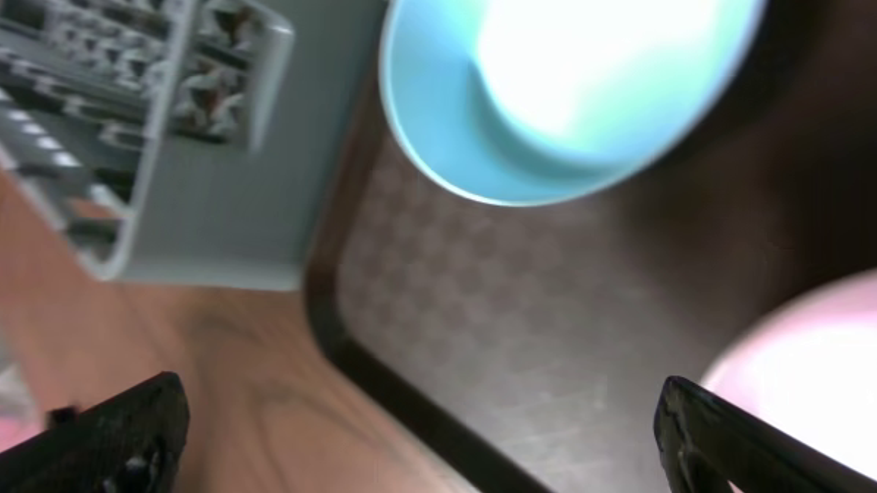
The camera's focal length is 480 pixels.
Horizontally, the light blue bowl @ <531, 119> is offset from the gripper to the right.
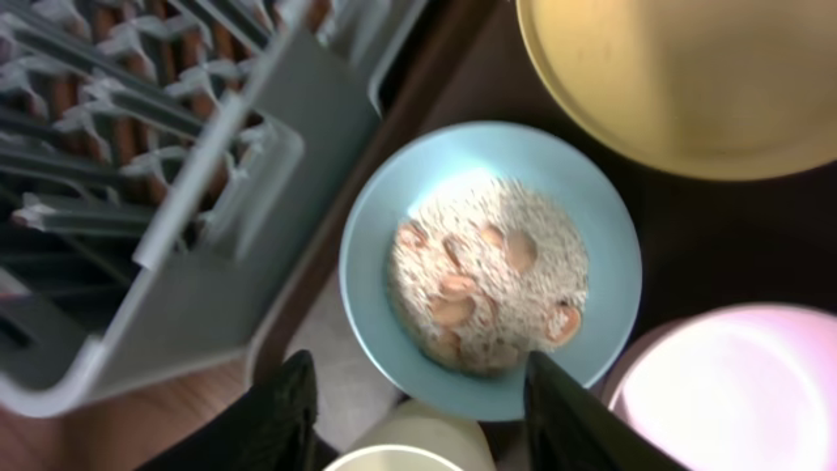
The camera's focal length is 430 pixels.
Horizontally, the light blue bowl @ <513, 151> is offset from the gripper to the right.
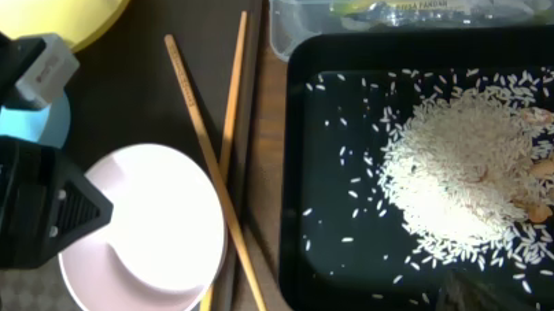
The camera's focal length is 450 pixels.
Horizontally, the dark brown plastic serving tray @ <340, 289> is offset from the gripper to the right.
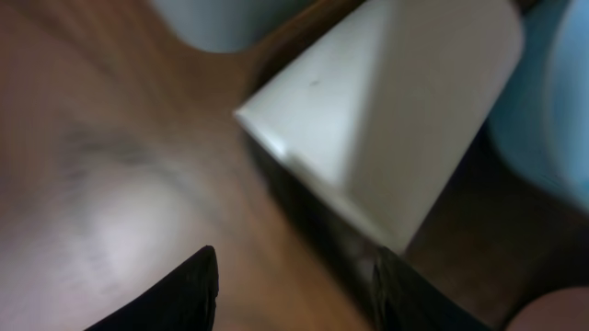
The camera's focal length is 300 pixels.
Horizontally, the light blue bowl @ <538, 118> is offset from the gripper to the right.
